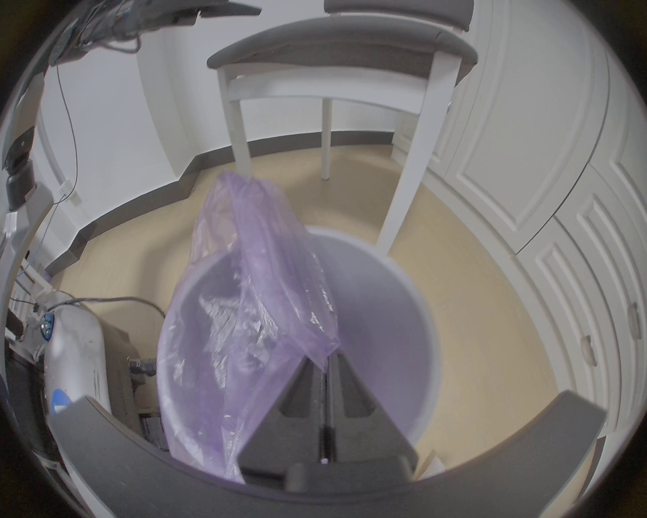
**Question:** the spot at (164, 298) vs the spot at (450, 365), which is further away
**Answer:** The spot at (164, 298)

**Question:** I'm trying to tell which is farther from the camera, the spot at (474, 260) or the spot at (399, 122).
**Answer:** The spot at (399, 122)

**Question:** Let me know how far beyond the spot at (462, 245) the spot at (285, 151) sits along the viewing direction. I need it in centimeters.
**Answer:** 38.7cm

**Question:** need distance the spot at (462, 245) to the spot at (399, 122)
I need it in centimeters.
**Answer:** 68.5cm

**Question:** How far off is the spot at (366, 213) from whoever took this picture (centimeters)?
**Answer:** 57.1cm

